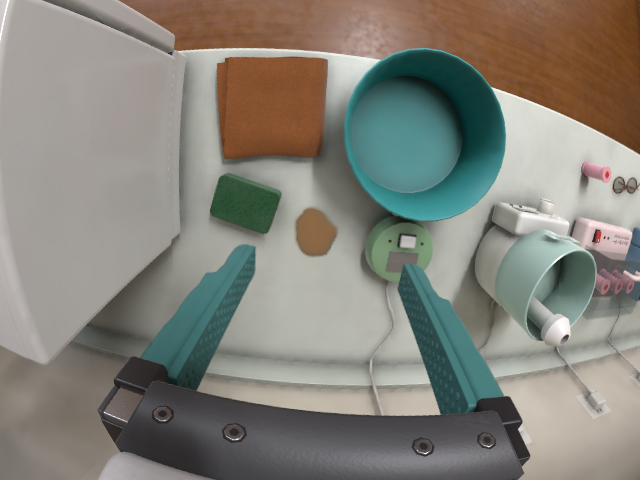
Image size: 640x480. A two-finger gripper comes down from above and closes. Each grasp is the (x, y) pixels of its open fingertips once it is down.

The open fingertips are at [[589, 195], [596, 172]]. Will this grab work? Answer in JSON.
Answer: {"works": false, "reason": "finger_hits_object"}

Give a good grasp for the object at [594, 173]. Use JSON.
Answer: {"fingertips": [[594, 184], [597, 159]]}

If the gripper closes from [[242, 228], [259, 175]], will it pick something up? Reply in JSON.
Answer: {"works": true}

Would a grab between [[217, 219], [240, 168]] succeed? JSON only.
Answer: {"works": true}

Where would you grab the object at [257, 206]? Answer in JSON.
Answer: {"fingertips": [[239, 226], [255, 174]]}

